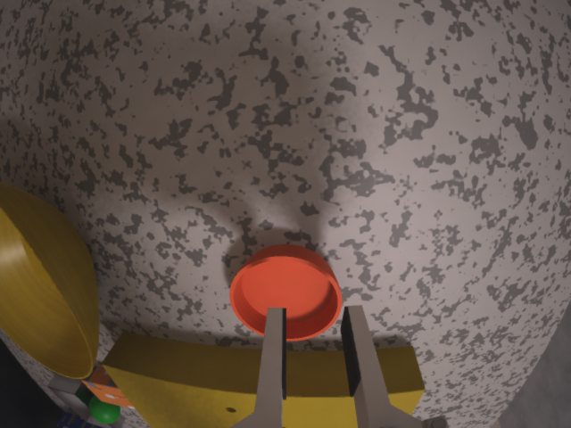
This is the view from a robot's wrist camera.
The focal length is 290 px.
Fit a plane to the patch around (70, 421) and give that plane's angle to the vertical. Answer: 0 degrees
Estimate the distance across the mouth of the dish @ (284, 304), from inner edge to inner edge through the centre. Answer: 0.05 m
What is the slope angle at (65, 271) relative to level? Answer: 68 degrees
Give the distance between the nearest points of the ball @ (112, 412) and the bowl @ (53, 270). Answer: 0.13 m
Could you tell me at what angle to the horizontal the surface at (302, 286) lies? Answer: 0 degrees
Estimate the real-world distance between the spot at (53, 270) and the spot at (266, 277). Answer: 0.11 m
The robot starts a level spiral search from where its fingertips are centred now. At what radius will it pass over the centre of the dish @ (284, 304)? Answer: 0.02 m
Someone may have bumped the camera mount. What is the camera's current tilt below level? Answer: 66 degrees
